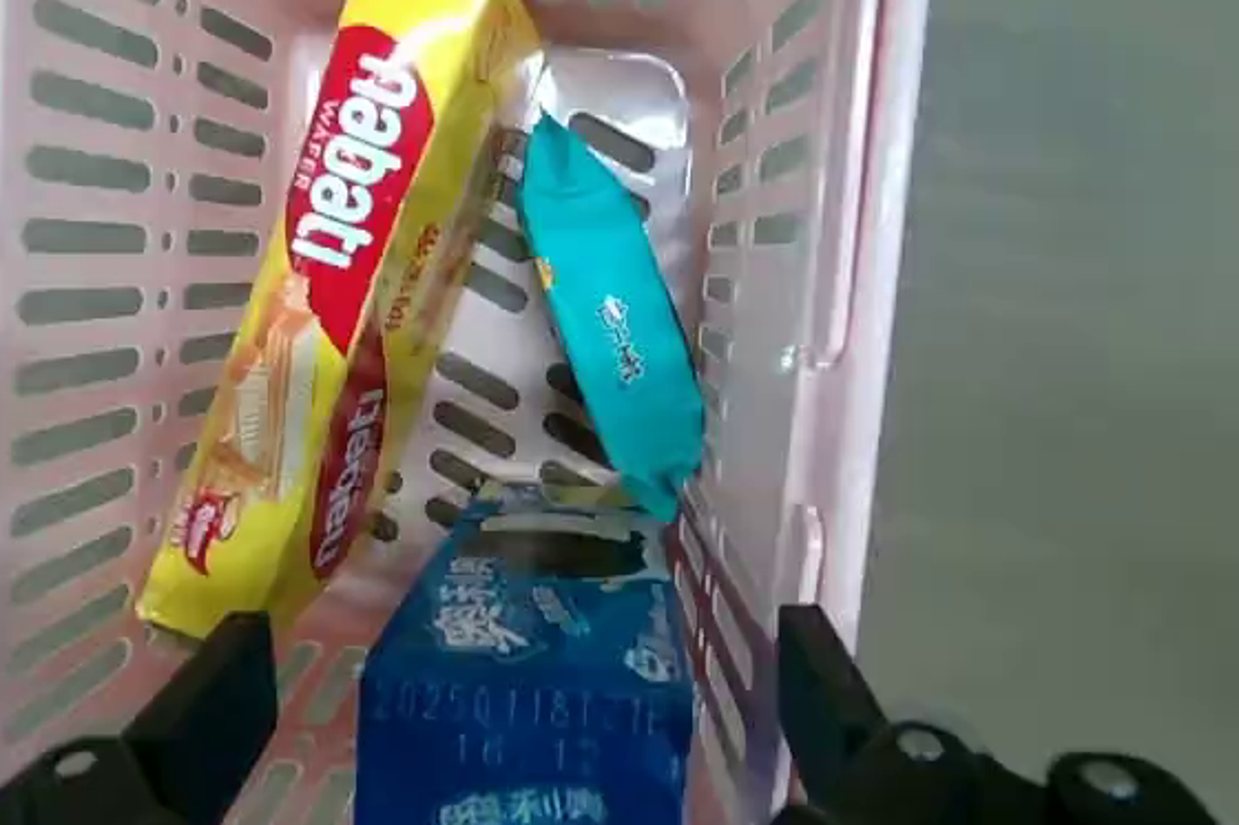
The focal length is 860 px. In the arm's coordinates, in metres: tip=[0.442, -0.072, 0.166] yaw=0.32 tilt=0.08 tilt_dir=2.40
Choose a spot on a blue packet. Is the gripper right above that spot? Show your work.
Blue packet: pixel (523, 695)
Going straight down, the gripper lands at: (576, 440)
Gap right in the image ≈ -0.001 m
Gap up in the image ≈ -0.009 m
Image right, in the arm's axes = (cos(yaw), sin(yaw)) = (cos(0.32), sin(0.32)) = (0.949, 0.315)
Image up, in the arm's axes = (-sin(yaw), cos(yaw)) = (-0.315, 0.949)
Move = gap right * image right + gap up * image up = -0.001 * (0.949, 0.315) + (-0.009) * (-0.315, 0.949) = (0.002, -0.009) m
Target = tip + move = (0.442, -0.072) + (0.002, -0.009) = (0.444, -0.081) m
Length of the move = sqrt(0.002^2 + (-0.009)^2) = 0.009 m
Lined up (within 0.02 m)? 0.009 < 0.02, so yes
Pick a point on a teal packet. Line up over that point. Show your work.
Teal packet: pixel (611, 321)
Going straight down, the gripper lands at: (576, 440)
Gap right in the image ≈ 0.014 m
Gap up in the image ≈ 0.047 m
Image right, in the arm's axes = (cos(yaw), sin(yaw)) = (cos(0.32), sin(0.32)) = (0.949, 0.315)
Image up, in the arm's axes = (-sin(yaw), cos(yaw)) = (-0.315, 0.949)
Move = gap right * image right + gap up * image up = 0.014 * (0.949, 0.315) + 0.047 * (-0.315, 0.949) = (-0.002, 0.049) m
Target = tip + move = (0.442, -0.072) + (-0.002, 0.049) = (0.440, -0.023) m
Length of the move = sqrt((-0.002)^2 + 0.049^2) = 0.049 m
Already lined up (within 0.02 m)? 0.049 >= 0.02, so no
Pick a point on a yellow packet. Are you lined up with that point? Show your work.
Yellow packet: pixel (346, 277)
Going straight down, the gripper lands at: (576, 440)
Gap right in the image ≈ -0.055 m
Gap up in the image ≈ 0.062 m
Image right, in the arm's axes = (cos(yaw), sin(yaw)) = (cos(0.32), sin(0.32)) = (0.949, 0.315)
Image up, in the arm's axes = (-sin(yaw), cos(yaw)) = (-0.315, 0.949)
Move = gap right * image right + gap up * image up = -0.055 * (0.949, 0.315) + 0.062 * (-0.315, 0.949) = (-0.072, 0.042) m
Target = tip + move = (0.442, -0.072) + (-0.072, 0.042) = (0.370, -0.030) m
Length of the move = sqrt((-0.072)^2 + 0.042^2) = 0.083 m
Lined up (within 0.02 m)? 0.083 >= 0.02, so no
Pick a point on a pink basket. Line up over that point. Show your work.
Pink basket: pixel (877, 111)
Going straight down, the gripper lands at: (576, 440)
Gap right in the image ≈ 0.063 m
Gap up in the image ≈ 0.092 m
Image right, in the arm's axes = (cos(yaw), sin(yaw)) = (cos(0.32), sin(0.32)) = (0.949, 0.315)
Image up, in the arm's axes = (-sin(yaw), cos(yaw)) = (-0.315, 0.949)
Move = gap right * image right + gap up * image up = 0.063 * (0.949, 0.315) + 0.092 * (-0.315, 0.949) = (0.031, 0.107) m
Target = tip + move = (0.442, -0.072) + (0.031, 0.107) = (0.473, 0.035) m
Length of the move = sqrt(0.031^2 + 0.107^2) = 0.111 m
Already lined up (within 0.02 m)? 0.111 >= 0.02, so no
